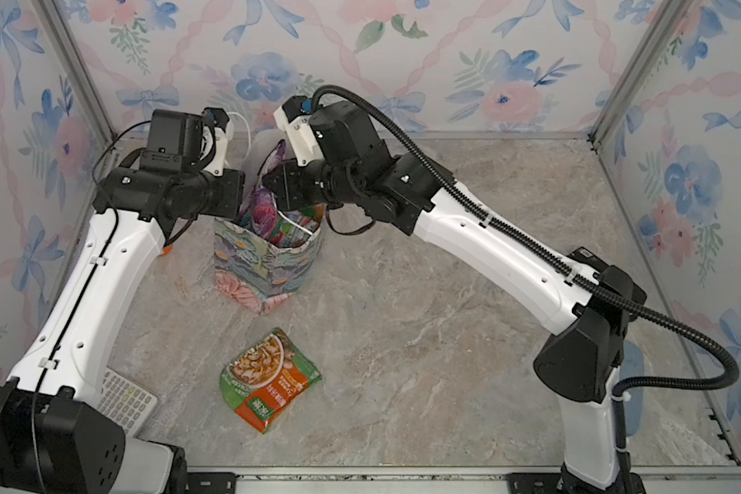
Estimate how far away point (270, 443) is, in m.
0.807
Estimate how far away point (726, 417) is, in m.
0.876
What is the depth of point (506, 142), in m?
1.233
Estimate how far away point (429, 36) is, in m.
1.072
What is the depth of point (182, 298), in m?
0.959
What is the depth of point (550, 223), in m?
1.080
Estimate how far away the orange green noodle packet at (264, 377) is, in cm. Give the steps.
Actual span ≈ 12.7 cm
Endpoints: (238, 350), (289, 404)
Span in the image = √((289 − 238)² + (404 − 350)²) = 74 px
Focal length ≈ 510 px
Depth = focal length × actual span ÷ span in the image = 510 × 12.7 ÷ 74 = 87.5 cm
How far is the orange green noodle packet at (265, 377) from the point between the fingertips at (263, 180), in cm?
34.4
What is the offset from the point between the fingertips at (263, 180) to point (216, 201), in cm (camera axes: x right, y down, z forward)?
-5.5, 3.0, -7.1
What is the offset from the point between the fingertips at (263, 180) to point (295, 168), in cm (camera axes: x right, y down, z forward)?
5.2, -1.5, -9.0
